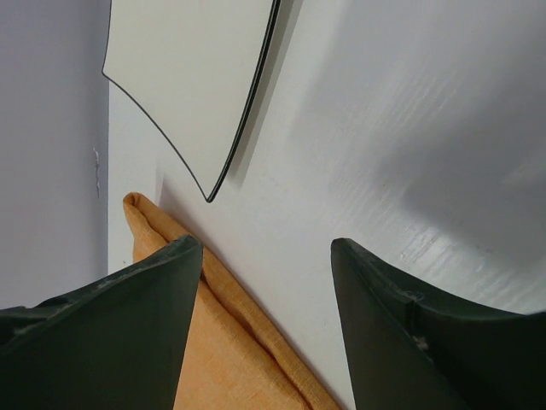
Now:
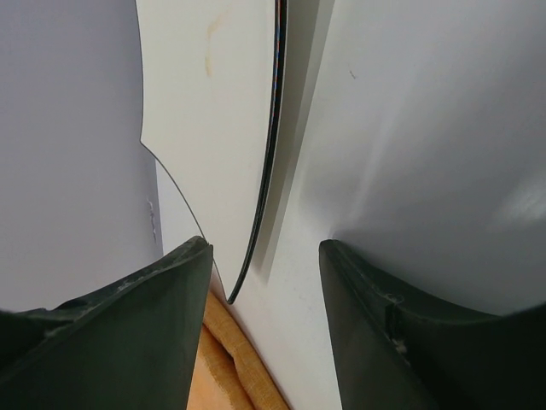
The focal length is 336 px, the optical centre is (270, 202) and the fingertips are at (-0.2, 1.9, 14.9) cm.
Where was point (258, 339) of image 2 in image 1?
[227, 247]
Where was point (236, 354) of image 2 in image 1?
[206, 265]
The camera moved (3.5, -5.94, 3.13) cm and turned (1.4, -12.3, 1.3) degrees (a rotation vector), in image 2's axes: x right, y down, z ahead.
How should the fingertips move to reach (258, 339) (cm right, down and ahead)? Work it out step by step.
Match in image 1: (227, 247)
Lens distortion: small
Corrected for the turn = (227, 247) rotated by (-1.4, 12.3, -1.3) degrees = (301, 255)
Disparity in y = 255 - 339 = -84 px
Pixels from centre = 255 - 202 = 53 px
Depth = (focal length · move down - pixels from centre · move ahead) / disparity = (336 · (-5.94) - 53 · 3.13) / (-84) = (-1995.84 - 165.89) / (-84) = -2161.73 / (-84) = 25.7 cm
Right of the camera = (x - centre x) · depth / focal length = (258 - 270) · 25.7 / 336 = -0.9 cm
Down from the camera = (y - centre y) · depth / focal length = (339 - 202) · 25.7 / 336 = 10.5 cm
From the fingertips = (right, down, depth) - fingertips = (-0.9, 10.5, 25.7) - (-0.2, 1.9, 14.9) = (-0.7, 8.6, 10.8) cm
Is that point where the fingertips would close? no
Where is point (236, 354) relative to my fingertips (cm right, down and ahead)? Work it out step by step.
Match in image 1: (206, 265)
Lens distortion: small
Corrected for the turn = (206, 265) rotated by (-1.4, 12.3, -1.3) degrees = (280, 273)
Disparity in y = 273 - 354 = -81 px
Pixels from centre = 273 - 202 = 71 px
Depth = (focal length · move down - pixels from centre · move ahead) / disparity = (336 · (-5.94) - 71 · 3.13) / (-81) = (-1995.84 - 222.23) / (-81) = -2218.07 / (-81) = 27.4 cm
Right of the camera = (x - centre x) · depth / focal length = (236 - 270) · 27.4 / 336 = -2.8 cm
Down from the camera = (y - centre y) · depth / focal length = (354 - 202) · 27.4 / 336 = 12.4 cm
From the fingertips = (right, down, depth) - fingertips = (-2.8, 12.4, 27.4) - (-0.2, 1.9, 14.9) = (-2.6, 10.5, 12.5) cm
Is that point where the fingertips would close? no
